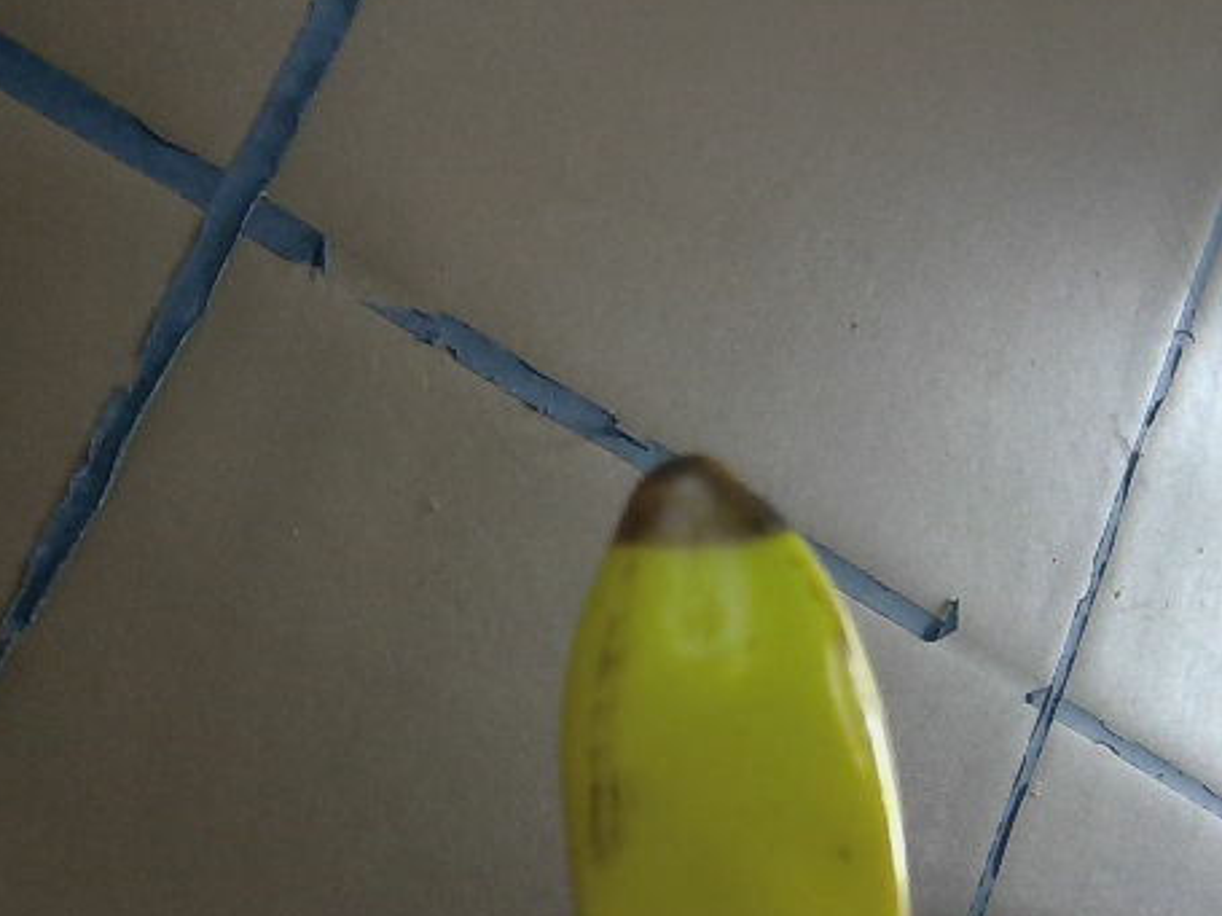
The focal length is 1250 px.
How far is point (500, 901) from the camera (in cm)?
35.1
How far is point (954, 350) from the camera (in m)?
0.45
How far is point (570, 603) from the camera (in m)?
0.35
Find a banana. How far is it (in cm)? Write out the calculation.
Pixel: (734, 826)
Edges: (565, 787), (889, 760)
Span in the image = √((889 - 565)² + (787 - 760)²) = 325 px
Real span ≈ 3.7 cm
Depth = focal length × real span / span in the image = 1250 × 3.7 / 325 = 14.2 cm
